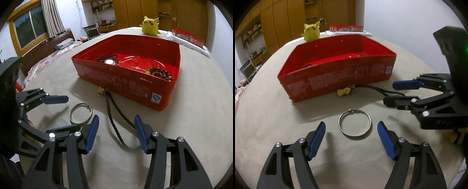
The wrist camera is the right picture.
what depth is the point at <394, 109> at

14.9 cm

For this image, determine the depth of the point at <368, 62>.

15.2 cm

If I'm looking through this camera, how far away is the point at <278, 75>?

11.7 cm

